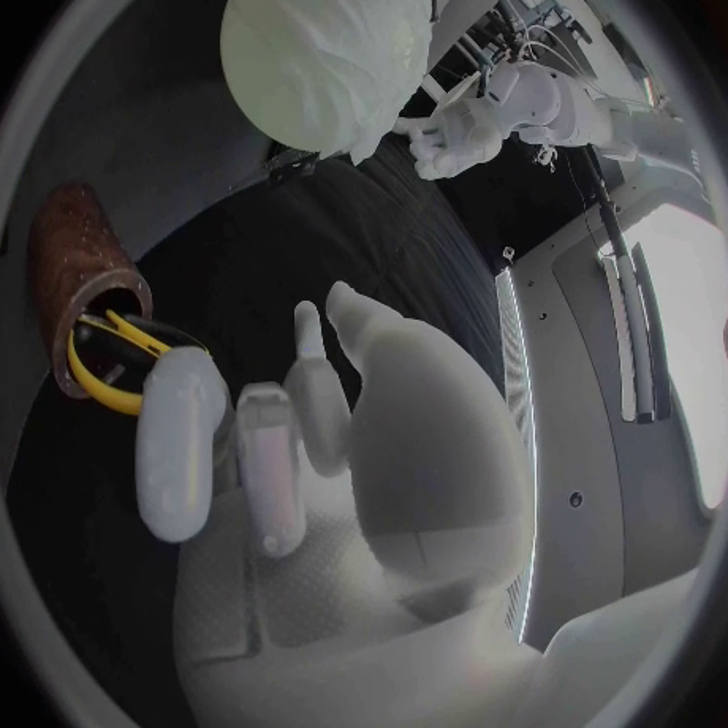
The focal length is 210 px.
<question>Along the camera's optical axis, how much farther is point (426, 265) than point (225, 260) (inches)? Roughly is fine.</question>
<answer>28 in</answer>
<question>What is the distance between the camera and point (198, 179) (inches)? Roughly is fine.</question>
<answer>7 in</answer>
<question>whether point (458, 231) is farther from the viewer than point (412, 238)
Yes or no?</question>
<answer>Yes</answer>
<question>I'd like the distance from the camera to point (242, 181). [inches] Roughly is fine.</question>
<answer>10 in</answer>
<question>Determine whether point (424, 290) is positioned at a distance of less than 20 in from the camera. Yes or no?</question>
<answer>No</answer>
